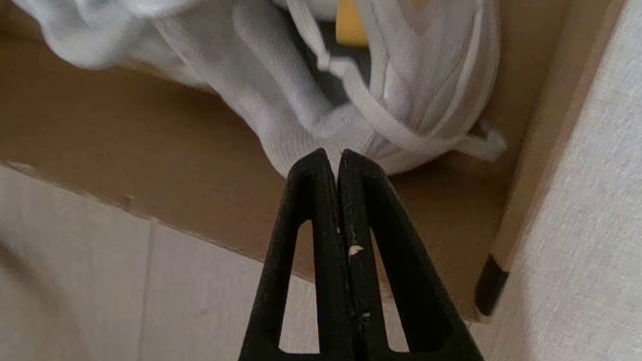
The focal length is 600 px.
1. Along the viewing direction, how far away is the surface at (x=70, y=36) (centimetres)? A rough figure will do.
Looks like 21 centimetres.
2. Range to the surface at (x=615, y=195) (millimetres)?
Estimated at 270 millimetres.
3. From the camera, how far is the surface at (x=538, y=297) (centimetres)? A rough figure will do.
That's 30 centimetres.
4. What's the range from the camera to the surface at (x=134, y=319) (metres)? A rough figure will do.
About 0.42 metres from the camera.
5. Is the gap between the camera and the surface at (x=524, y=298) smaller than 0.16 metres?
no
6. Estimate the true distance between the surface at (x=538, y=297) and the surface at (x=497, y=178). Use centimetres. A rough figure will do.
Best guess: 7 centimetres.
